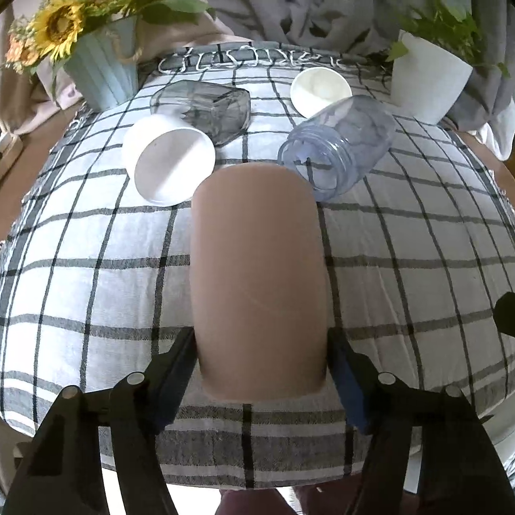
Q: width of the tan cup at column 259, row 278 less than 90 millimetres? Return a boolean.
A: true
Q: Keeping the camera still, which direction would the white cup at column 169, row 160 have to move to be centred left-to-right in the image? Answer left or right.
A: right
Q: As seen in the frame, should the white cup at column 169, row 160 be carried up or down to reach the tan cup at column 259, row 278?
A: down
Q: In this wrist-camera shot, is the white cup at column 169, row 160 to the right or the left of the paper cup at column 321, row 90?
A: left
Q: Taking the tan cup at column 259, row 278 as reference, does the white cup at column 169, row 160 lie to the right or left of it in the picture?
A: left
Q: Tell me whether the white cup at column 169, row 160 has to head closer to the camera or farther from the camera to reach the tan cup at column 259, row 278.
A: closer
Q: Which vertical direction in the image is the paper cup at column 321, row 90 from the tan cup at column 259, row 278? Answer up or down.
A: up
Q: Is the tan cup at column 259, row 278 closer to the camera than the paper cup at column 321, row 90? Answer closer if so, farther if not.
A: closer
